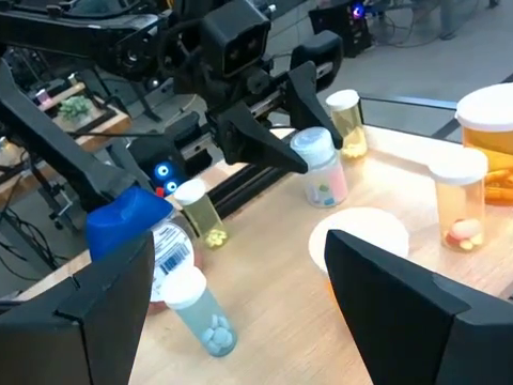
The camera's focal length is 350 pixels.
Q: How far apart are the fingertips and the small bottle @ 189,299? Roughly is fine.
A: Close to 9 cm.
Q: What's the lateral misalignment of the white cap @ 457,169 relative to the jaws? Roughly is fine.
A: Around 12 cm to the right.
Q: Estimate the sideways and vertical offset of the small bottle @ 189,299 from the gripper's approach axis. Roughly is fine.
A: It's 2 cm to the left and 7 cm down in the gripper's frame.
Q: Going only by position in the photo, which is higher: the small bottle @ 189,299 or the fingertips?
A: The fingertips are higher in the photo.
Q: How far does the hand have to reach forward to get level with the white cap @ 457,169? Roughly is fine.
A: 8 cm or so.
